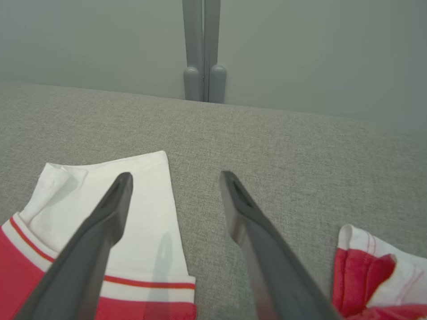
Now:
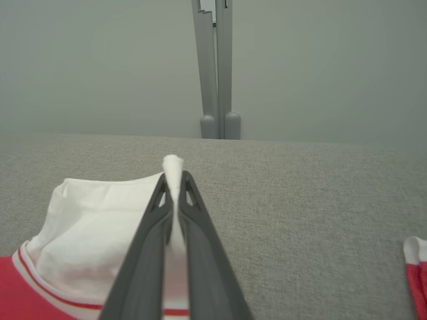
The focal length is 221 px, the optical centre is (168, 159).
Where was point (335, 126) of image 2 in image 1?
[322, 87]
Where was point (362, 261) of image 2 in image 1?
[298, 242]
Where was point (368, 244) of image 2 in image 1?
[307, 226]
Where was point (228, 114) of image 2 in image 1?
[213, 67]
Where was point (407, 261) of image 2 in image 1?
[339, 245]
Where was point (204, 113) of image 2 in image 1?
[188, 64]
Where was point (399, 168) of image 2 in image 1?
[362, 150]
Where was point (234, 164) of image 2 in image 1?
[200, 135]
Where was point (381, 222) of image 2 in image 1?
[327, 205]
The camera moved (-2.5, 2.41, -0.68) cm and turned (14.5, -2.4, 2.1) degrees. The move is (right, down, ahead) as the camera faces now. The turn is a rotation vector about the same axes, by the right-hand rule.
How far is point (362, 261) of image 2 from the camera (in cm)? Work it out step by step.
Same point in image 1: (298, 242)
Lens distortion: too large to triangulate
Depth ≈ 13.4 cm
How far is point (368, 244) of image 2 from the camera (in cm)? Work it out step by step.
Same point in image 1: (307, 226)
Lens distortion: too large to triangulate
Depth ≈ 14.1 cm
